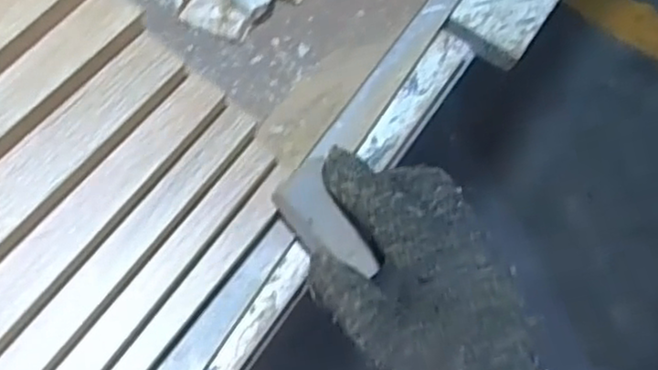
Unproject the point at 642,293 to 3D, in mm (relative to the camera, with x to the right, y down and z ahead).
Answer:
(540, 193, 1347)

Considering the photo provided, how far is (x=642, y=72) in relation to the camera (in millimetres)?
1537

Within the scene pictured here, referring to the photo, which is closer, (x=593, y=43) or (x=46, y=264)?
(x=46, y=264)

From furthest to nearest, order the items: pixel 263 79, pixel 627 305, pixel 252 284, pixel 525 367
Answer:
1. pixel 627 305
2. pixel 263 79
3. pixel 252 284
4. pixel 525 367

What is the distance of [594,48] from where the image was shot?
1519 millimetres

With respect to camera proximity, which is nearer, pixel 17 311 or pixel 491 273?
pixel 17 311

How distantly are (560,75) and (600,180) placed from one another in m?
0.226

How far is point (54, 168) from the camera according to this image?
0.297 metres

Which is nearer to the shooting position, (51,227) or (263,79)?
(51,227)

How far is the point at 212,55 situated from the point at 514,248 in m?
1.044

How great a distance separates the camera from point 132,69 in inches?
12.54

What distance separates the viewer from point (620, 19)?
1659 mm

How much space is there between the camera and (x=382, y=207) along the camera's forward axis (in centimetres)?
33.7

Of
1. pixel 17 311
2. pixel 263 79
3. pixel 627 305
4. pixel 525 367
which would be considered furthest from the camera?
pixel 627 305

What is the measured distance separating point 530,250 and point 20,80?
1.200 metres

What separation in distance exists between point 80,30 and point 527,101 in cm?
131.2

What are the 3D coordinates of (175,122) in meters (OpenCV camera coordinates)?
(-0.077, -0.031, 0.331)

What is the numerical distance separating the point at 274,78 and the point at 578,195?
3.935ft

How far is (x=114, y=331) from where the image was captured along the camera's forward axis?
1.082ft

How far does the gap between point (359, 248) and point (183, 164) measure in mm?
105

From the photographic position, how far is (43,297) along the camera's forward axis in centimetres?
29.3

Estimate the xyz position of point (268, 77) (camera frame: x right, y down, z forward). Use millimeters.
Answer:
(-40, -66, 420)

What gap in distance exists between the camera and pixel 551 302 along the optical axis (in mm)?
1365
